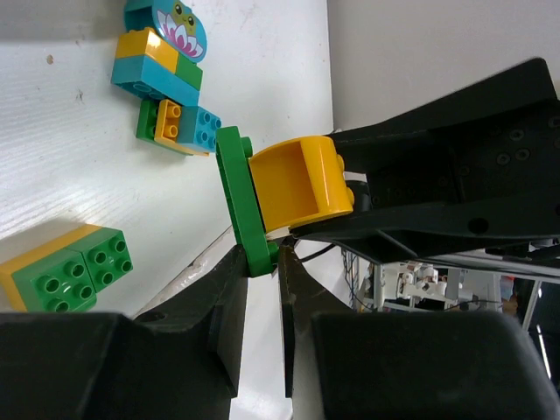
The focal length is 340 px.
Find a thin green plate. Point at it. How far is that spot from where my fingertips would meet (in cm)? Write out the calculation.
Where the fingertips would meet: pixel (268, 252), depth ≈ 14.9 cm
Thin green plate: pixel (235, 192), depth ≈ 13.7 cm
Forward = object depth − fingertip depth = 13.7 − 14.9 = -1.2 cm
Right of the fingertips ≈ -1.3 cm
Down from the fingertips ≈ -2.5 cm
Distance = √(forward² + right² + down²) = √((-1.2)² + (-1.3)² + (-2.5)²) = 3.1 cm
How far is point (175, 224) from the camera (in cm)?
33.4
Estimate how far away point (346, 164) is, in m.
0.193
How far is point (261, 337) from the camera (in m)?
0.521
